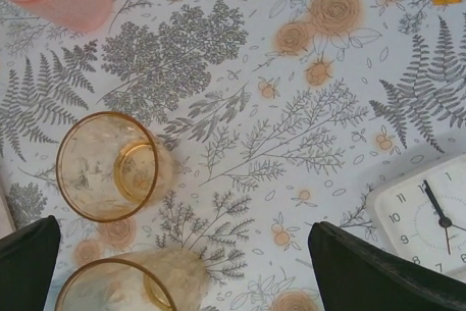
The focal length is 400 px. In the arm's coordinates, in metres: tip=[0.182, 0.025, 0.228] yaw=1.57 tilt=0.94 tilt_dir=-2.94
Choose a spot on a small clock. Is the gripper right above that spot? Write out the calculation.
Small clock: pixel (443, 217)
Going straight down, the gripper lands at: (251, 208)
Gap right in the image ≈ 0.144 m
Gap up in the image ≈ -0.004 m
Image right, in the arm's axes = (cos(yaw), sin(yaw)) = (cos(1.57), sin(1.57)) = (0.001, 1.000)
Image up, in the arm's axes = (-sin(yaw), cos(yaw)) = (-1.000, 0.001)
Move = gap right × image right + gap up × image up = 0.144 × (0.001, 1.000) + (-0.004) × (-1.000, 0.001) = (0.004, 0.144) m
Target = tip + move = (0.182, 0.025) + (0.004, 0.144) = (0.186, 0.169) m
Distance to move = √(0.004² + 0.144²) = 0.144 m
Lined up (within 0.02 m)? 0.144 ≥ 0.02, so no
